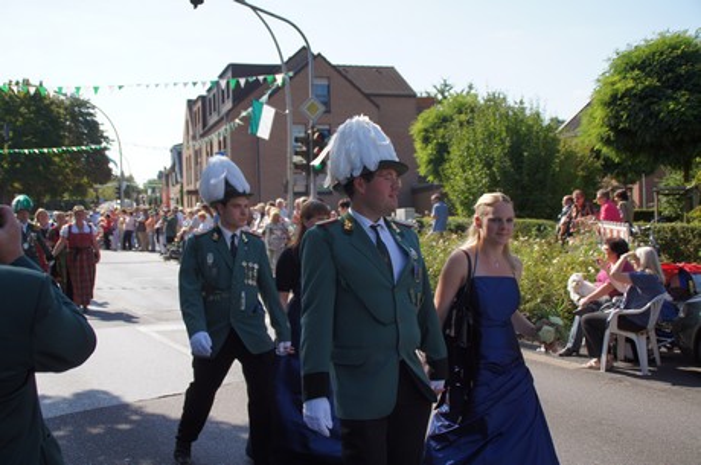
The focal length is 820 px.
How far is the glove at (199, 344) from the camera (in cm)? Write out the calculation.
Endpoints: (201, 331), (201, 357)
Physical size ≈ 16.3 cm
Size in pixels = 357 - 331 = 26 px
Depth = focal length × physical size / size in pixels = 820 × 16.3 / 26 = 514.1 cm
